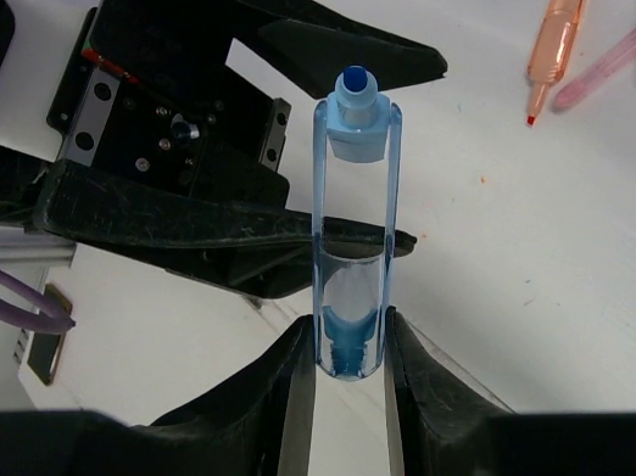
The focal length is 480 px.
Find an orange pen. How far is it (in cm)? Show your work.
Pixel: (553, 46)
Endpoints: (537, 37), (572, 49)
Span in the image = √((572 − 537)² + (49 − 37)²) = 37 px
True span ≈ 2.7 cm
Distance from the camera = focal length × true span / span in the image = 480 × 2.7 / 37 = 35.0 cm
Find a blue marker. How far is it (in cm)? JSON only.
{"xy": [358, 126], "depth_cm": 13.7}
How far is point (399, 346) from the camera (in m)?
0.11
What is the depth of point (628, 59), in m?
0.34
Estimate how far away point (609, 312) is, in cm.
35.1
